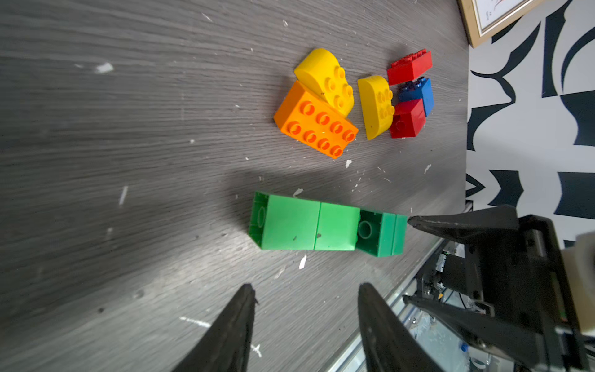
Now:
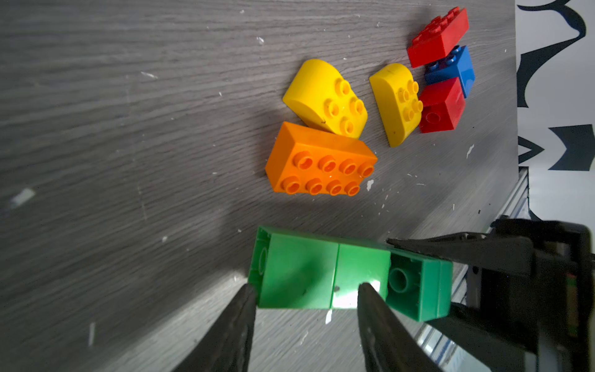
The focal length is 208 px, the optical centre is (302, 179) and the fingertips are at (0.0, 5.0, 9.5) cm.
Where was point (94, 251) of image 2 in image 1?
[141, 129]
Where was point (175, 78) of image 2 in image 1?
[224, 26]
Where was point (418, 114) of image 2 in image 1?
[390, 116]
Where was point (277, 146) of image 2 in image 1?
[287, 98]
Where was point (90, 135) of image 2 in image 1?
[159, 43]
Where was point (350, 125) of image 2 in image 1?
[342, 102]
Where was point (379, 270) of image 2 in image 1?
[351, 222]
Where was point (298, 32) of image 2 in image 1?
[312, 27]
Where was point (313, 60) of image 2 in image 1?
[321, 49]
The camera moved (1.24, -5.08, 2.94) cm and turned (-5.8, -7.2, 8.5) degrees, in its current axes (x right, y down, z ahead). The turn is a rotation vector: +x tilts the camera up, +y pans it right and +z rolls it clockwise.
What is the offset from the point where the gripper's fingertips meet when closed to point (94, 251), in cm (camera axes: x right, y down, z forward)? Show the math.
In image 1: (141, 129)
Lens distortion: small
Without the rotation = (141, 129) rotated by (5.8, 7.2, -8.5) degrees = (170, 133)
Disparity in y = 133 - 251 = -118 px
Pixels from centre = 133 - 179 = -46 px
Depth = (focal length * move down - pixels from centre * move ahead) / disparity = (208 * (-5.08) - (-46) * 2.94) / (-118) = (-1056.64 - (-135.24)) / (-118) = -921.4 / (-118) = 7.8 cm
Right of the camera = (x - centre x) * depth / focal length = (94 - 302) * 7.8 / 208 = -7.8 cm
Down from the camera = (y - centre y) * depth / focal length = (251 - 179) * 7.8 / 208 = 2.7 cm
From the fingertips = (right, down, depth) - fingertips = (-7.8, 2.7, 7.8) - (0.0, 5.0, 9.5) = (-7.8, -2.3, -1.7) cm
Between the fingers? no
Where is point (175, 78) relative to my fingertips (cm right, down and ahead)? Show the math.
In image 1: (224, 26)
Lens distortion: small, but non-square pixels can throw off triangulation
Depth by eye ~ 9.7 cm
Right of the camera ~ -5.9 cm
Down from the camera ~ -4.4 cm
From the fingertips = (right, down, depth) - fingertips = (-5.9, -4.4, 9.7) - (0.0, 5.0, 9.5) = (-5.9, -9.4, 0.2) cm
Between the fingers? no
